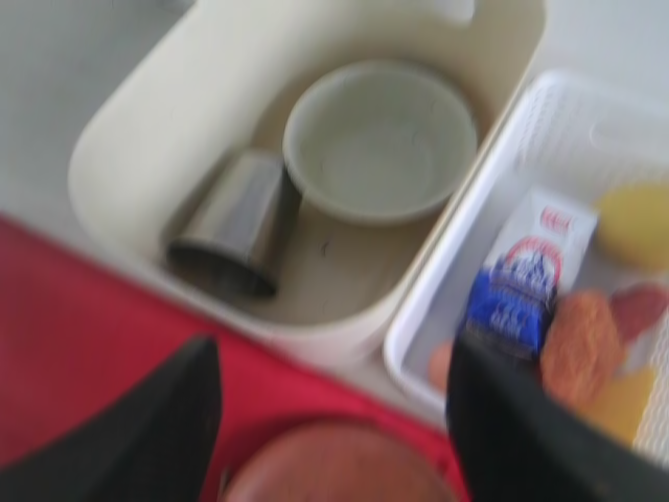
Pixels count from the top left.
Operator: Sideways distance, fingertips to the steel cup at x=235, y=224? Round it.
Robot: The left-right offset of the steel cup at x=235, y=224 with respect to the end effector is 6 centimetres left.
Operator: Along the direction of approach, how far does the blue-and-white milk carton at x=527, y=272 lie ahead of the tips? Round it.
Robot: The forward distance from the fingertips along the gripper's axis to the blue-and-white milk carton at x=527, y=272 is 17 centimetres.
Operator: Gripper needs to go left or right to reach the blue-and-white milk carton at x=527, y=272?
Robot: Measured against the claw, the blue-and-white milk carton at x=527, y=272 lies right.
